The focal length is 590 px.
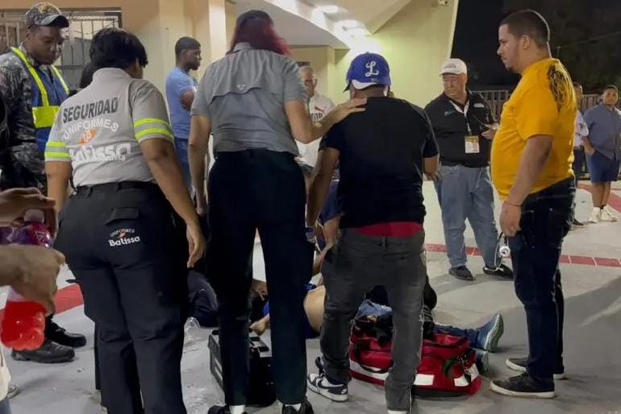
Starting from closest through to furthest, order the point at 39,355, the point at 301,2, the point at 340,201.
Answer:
1. the point at 340,201
2. the point at 39,355
3. the point at 301,2

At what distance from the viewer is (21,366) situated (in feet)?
10.1

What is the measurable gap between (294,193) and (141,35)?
4.59 m

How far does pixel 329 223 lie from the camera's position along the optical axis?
2.57 meters

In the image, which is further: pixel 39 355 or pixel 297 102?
pixel 39 355

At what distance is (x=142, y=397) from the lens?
2.21 meters

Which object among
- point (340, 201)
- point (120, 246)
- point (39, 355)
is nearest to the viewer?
point (120, 246)

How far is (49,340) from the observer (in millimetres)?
3234

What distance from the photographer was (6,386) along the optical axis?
4.12 ft

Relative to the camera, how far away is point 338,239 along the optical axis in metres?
2.37

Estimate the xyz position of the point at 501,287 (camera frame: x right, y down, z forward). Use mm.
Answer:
(1384, 588, 4312)

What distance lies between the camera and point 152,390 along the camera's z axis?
2.06 metres

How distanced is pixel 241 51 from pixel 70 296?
9.02ft

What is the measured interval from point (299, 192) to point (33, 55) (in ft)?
5.57

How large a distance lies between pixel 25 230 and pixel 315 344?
6.02ft

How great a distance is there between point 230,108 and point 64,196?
2.49 ft

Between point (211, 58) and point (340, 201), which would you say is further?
point (211, 58)

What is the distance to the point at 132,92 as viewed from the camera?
2.01 meters

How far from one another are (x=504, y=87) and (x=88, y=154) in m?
20.9

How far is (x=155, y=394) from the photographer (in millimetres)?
2064

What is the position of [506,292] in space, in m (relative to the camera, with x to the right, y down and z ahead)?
(1.39, 0.61, 4.20)

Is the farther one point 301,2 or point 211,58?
point 301,2

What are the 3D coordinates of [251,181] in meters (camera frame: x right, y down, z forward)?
(-0.21, -0.09, 2.15)
